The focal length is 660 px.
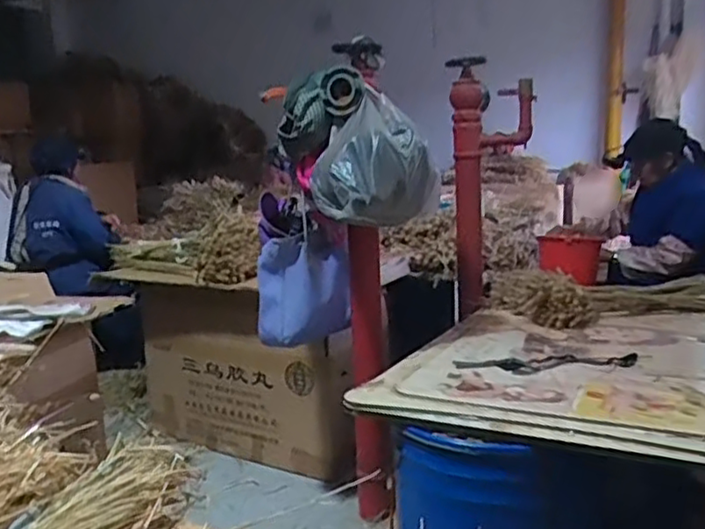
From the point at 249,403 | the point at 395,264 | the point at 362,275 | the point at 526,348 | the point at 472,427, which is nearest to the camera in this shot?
the point at 472,427

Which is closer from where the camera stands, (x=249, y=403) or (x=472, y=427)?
(x=472, y=427)

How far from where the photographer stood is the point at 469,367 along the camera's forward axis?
1350 millimetres

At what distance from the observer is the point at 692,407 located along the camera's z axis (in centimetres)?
108.9

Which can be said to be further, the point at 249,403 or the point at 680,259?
the point at 680,259

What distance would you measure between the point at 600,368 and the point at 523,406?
293mm

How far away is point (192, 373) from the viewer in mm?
2208

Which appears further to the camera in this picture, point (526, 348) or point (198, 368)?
point (198, 368)

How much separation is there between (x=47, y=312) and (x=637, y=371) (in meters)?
1.25

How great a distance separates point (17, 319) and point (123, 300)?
1.085 ft

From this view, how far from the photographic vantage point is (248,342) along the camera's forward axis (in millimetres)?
2046

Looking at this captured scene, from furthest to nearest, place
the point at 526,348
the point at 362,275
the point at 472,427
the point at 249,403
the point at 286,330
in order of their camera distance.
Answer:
the point at 249,403 > the point at 362,275 > the point at 286,330 > the point at 526,348 > the point at 472,427

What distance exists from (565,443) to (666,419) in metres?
0.18

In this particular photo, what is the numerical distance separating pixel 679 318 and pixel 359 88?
1.04 meters

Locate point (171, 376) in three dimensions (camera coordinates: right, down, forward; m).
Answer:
(-0.623, 0.385, 2.286)

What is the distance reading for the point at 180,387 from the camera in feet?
7.45

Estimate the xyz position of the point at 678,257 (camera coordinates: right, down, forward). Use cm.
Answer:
(115.6, -2.3, 235.5)

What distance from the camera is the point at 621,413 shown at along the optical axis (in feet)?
3.52

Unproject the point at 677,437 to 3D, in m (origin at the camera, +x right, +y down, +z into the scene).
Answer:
(0.487, 0.260, 0.995)

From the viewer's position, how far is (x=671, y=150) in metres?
2.20

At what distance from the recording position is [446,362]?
1.39m

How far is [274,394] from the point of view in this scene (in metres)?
2.01

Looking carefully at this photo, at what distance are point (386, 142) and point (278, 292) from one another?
0.45m
